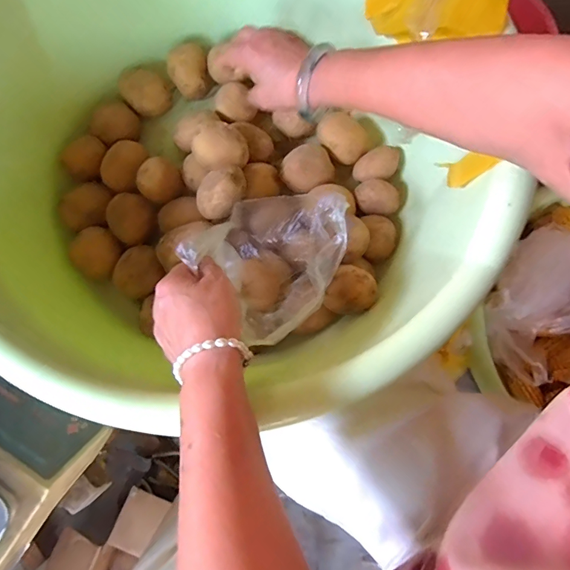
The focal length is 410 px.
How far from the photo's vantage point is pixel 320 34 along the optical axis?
1.894ft

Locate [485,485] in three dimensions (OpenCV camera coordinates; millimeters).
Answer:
(104, 104, 217)

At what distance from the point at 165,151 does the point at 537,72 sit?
485 millimetres

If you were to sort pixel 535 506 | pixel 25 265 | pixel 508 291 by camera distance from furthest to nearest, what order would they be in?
1. pixel 508 291
2. pixel 25 265
3. pixel 535 506

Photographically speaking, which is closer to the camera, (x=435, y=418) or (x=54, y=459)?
(x=435, y=418)

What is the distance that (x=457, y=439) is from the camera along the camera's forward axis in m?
0.356

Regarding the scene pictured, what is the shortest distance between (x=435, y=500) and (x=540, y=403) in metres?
0.450

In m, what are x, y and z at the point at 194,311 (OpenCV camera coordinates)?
(-0.065, 0.019, 0.294)

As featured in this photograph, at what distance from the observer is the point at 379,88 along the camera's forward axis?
1.104 ft

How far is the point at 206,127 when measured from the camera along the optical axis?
0.495m

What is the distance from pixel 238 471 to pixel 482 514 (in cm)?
13.2

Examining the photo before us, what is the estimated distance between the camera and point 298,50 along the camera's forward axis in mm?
389

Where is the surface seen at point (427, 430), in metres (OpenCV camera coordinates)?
(0.125, 0.128, 0.365)

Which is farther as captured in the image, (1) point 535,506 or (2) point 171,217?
(2) point 171,217

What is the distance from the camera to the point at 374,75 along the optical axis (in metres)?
0.333

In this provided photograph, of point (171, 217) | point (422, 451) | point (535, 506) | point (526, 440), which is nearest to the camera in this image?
point (535, 506)

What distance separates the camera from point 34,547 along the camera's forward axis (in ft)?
2.461

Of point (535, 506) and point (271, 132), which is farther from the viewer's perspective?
point (271, 132)

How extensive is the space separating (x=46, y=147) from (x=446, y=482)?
0.565 meters

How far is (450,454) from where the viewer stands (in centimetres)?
35.6

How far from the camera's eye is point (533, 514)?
19.5cm

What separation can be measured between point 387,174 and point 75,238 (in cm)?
40.1

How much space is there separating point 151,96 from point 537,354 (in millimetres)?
742
